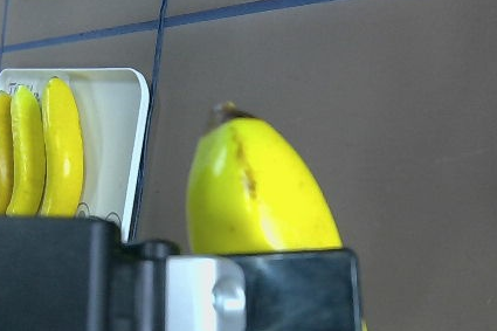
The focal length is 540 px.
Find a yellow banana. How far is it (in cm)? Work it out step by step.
Position in the image: (62, 133)
Endpoints: (46, 146), (82, 147)
Span in the image = sqrt((82 - 46)**2 + (147 - 146)**2) = 36 px
True span ~ 4.5 cm
Depth = focal length * true span / span in the image = 540 * 4.5 / 36 = 67.5 cm
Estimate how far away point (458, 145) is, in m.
0.345
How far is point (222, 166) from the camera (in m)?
0.147
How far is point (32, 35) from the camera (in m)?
0.757
